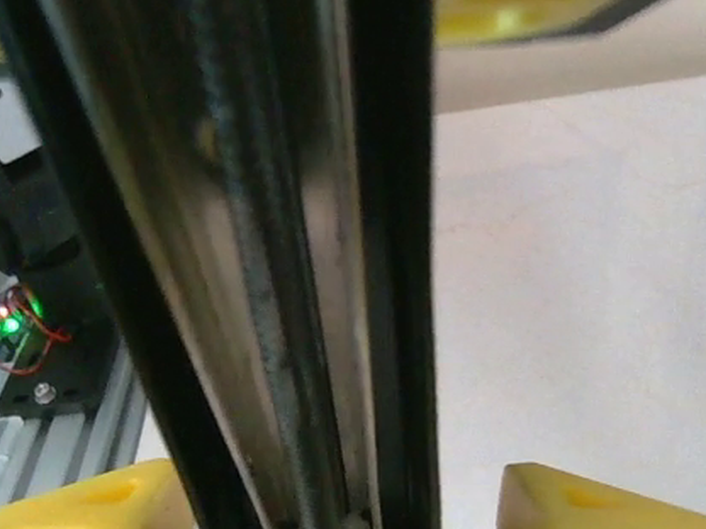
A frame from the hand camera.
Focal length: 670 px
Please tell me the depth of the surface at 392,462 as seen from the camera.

~7.3 cm.

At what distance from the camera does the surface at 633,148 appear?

~58.3 cm.

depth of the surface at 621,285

~45.1 cm.

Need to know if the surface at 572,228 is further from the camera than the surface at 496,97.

No.

